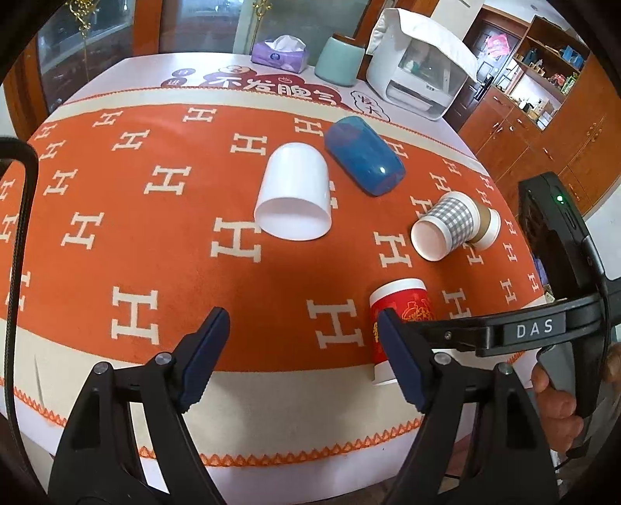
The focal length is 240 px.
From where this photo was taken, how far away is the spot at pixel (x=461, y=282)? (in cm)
~28.1 centimetres
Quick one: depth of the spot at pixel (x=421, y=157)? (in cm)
~43.3 centimetres
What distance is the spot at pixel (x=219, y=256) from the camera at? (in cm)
~20.7 centimetres
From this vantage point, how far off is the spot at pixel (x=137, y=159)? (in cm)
~23.5 centimetres
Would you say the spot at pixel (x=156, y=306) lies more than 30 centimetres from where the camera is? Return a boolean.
False
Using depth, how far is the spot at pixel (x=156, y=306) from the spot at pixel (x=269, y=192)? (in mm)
~137 millimetres
